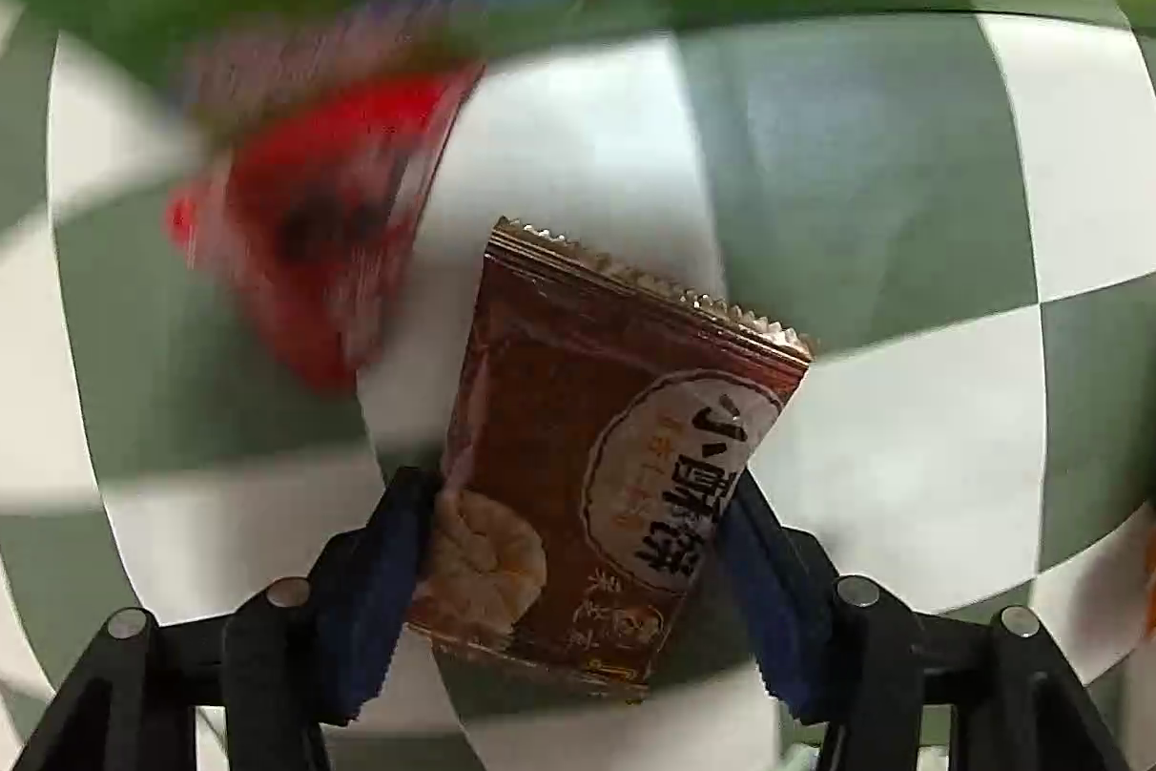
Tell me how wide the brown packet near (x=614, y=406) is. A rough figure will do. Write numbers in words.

Two inches.

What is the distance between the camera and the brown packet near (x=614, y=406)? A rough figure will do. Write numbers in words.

Four inches.

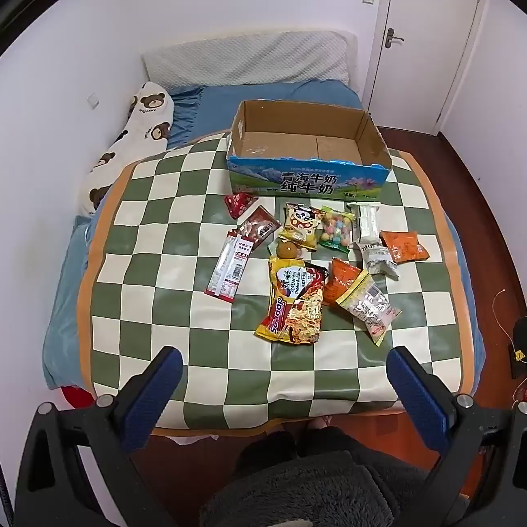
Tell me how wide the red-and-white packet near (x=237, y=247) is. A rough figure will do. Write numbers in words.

Two inches.

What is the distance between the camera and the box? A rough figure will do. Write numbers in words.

Twenty-three inches.

